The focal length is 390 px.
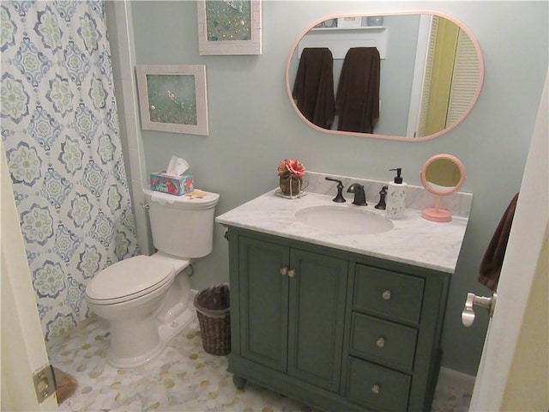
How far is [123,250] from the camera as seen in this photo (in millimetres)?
2518

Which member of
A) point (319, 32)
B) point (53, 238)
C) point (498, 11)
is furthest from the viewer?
point (53, 238)

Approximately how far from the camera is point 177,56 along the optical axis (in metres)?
2.17

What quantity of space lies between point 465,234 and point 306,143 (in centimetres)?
84

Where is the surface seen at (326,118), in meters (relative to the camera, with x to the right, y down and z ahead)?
(0.25, -0.42, 1.86)

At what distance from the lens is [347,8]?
1689 mm

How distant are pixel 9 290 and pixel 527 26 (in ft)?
5.73

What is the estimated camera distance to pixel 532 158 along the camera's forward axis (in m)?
0.69

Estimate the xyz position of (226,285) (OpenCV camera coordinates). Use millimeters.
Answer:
(-276, 452, 2227)

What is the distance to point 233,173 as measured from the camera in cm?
220

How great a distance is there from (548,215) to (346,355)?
47.8 inches

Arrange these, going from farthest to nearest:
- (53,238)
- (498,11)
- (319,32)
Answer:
1. (53,238)
2. (319,32)
3. (498,11)

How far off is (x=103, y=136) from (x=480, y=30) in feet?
6.46

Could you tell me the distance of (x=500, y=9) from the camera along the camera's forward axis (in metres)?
1.45

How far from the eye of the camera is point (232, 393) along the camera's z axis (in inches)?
73.9

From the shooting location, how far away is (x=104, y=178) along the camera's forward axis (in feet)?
7.60

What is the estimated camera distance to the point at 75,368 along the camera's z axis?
201 centimetres

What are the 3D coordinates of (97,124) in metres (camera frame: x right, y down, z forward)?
(-1.01, -0.47, 2.23)

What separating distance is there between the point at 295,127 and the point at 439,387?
1.46 meters

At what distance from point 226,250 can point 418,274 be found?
4.31ft

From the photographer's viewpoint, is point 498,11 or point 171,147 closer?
point 498,11

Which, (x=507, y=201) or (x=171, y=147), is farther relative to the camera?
(x=171, y=147)

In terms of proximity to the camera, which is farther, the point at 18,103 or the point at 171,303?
the point at 171,303
